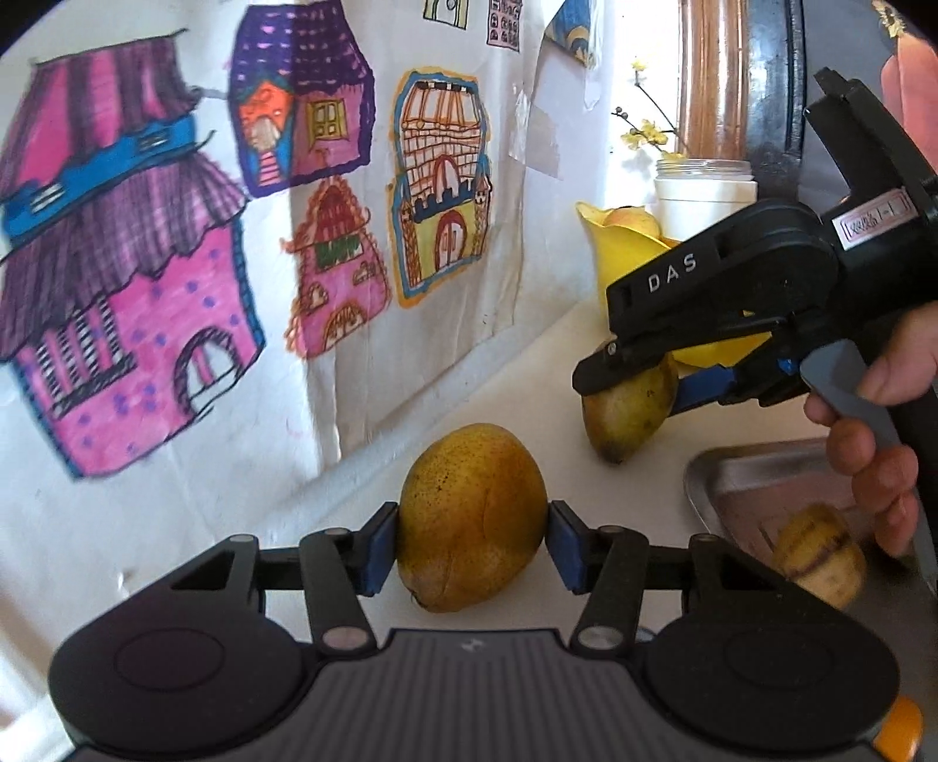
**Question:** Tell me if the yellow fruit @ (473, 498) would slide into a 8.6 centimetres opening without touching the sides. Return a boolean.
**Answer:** true

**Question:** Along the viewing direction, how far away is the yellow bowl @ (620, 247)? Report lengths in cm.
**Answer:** 28.2 centimetres

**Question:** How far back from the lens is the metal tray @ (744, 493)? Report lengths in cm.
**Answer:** 19.8 centimetres

